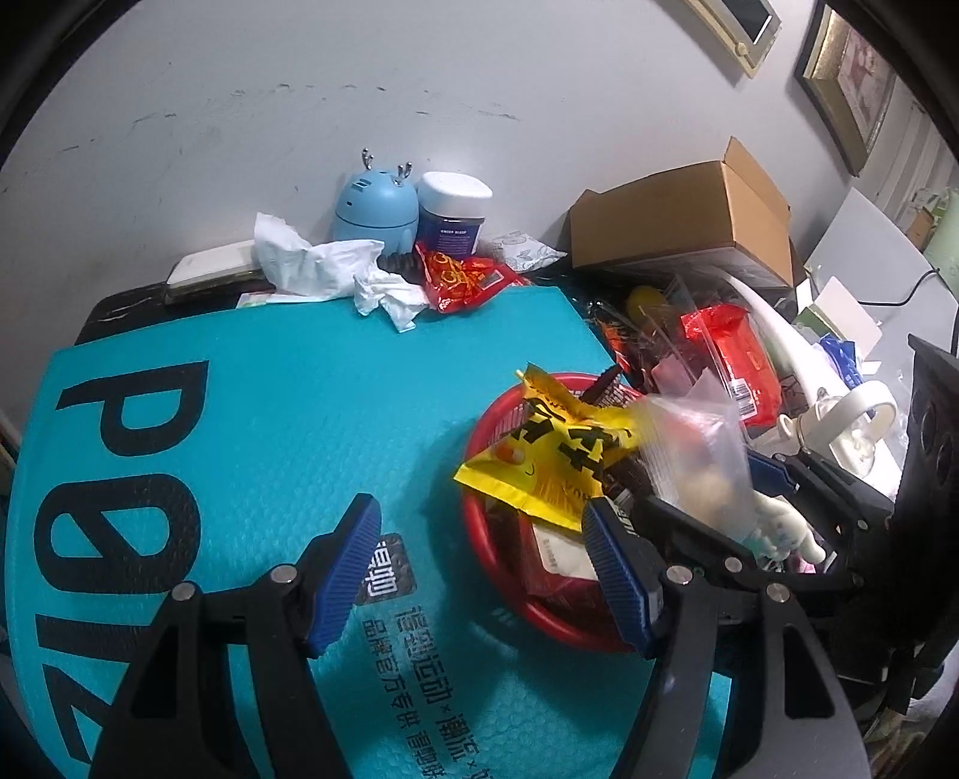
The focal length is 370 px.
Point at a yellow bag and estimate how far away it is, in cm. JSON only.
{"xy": [544, 469], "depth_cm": 15.7}
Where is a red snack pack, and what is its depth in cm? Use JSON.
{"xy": [454, 285], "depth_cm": 31.4}
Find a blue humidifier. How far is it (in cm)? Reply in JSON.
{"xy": [377, 204], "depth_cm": 28.4}
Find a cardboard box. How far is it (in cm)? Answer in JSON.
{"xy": [720, 212], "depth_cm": 24.9}
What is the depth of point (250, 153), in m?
0.24
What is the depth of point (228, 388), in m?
0.23
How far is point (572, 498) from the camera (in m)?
0.15
